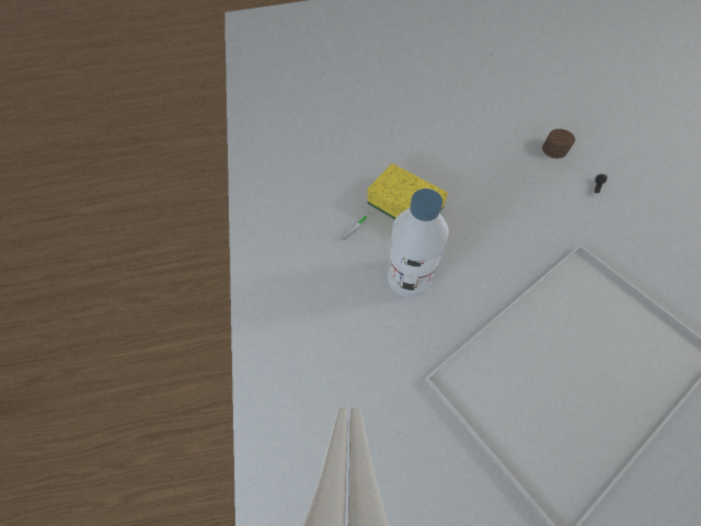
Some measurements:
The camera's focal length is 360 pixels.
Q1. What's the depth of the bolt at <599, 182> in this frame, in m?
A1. 0.544 metres

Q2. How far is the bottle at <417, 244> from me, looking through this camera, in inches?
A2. 14.7 inches

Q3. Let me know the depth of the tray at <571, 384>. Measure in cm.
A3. 41.6 centimetres

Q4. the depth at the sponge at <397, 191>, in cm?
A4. 52.2 centimetres

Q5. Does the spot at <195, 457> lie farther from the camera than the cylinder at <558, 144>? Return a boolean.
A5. true

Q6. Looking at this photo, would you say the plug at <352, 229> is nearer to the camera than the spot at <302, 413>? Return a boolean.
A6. false

